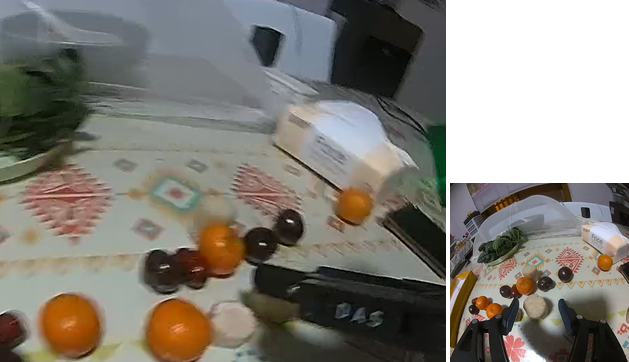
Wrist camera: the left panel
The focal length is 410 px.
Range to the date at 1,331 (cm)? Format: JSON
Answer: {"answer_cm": 17.6}
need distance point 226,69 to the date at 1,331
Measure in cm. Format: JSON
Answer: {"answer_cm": 38.7}
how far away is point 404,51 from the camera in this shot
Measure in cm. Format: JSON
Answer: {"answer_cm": 156.5}
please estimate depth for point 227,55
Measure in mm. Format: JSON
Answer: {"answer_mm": 481}
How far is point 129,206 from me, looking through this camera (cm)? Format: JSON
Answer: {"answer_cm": 31.8}
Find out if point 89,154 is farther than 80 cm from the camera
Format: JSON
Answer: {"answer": false}
